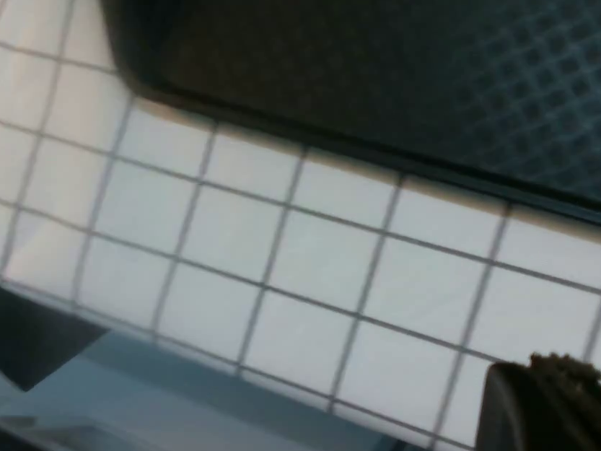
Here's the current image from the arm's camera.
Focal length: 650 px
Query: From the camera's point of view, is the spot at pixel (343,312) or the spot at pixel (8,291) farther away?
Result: spot at pixel (8,291)
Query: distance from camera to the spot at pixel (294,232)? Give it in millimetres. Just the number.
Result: 315
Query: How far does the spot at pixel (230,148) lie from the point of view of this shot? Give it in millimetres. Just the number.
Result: 326
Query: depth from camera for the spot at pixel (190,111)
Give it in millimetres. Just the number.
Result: 321
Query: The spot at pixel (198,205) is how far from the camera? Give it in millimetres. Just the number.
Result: 328
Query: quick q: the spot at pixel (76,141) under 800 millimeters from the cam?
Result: Yep
